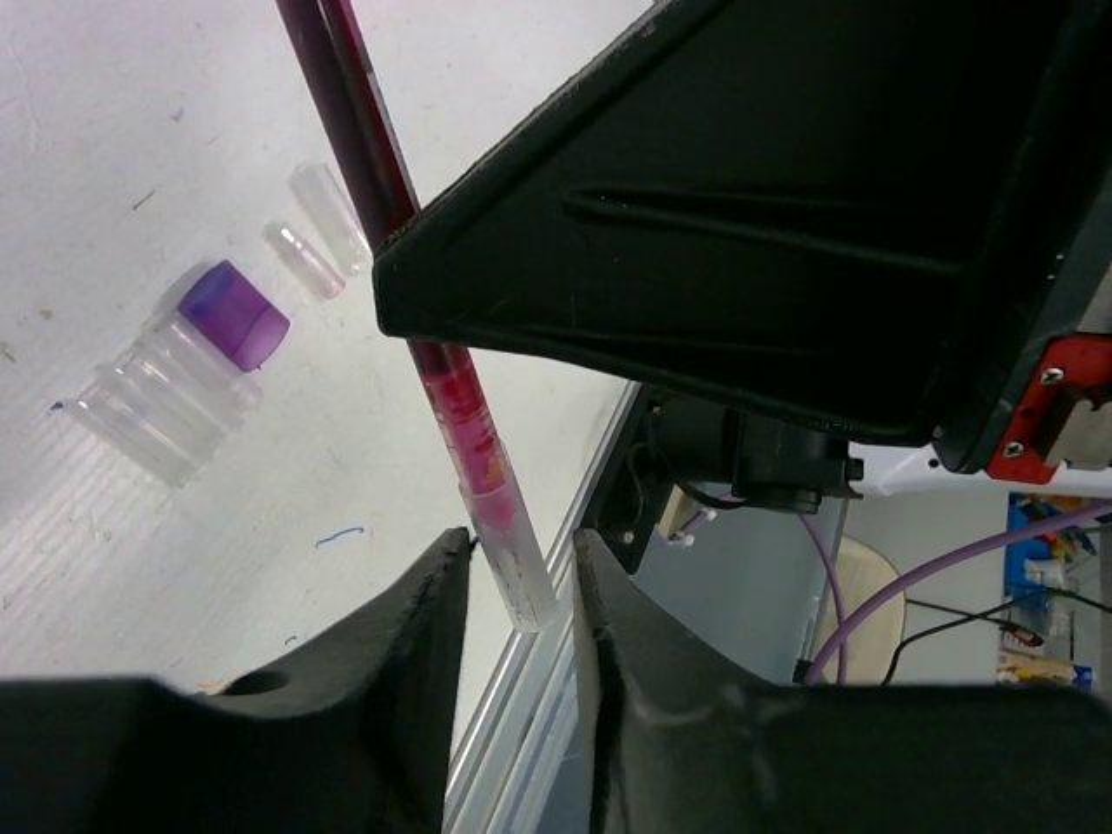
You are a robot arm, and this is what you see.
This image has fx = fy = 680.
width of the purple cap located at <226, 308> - 3.3 centimeters.
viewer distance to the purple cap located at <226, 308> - 23.1 centimeters.
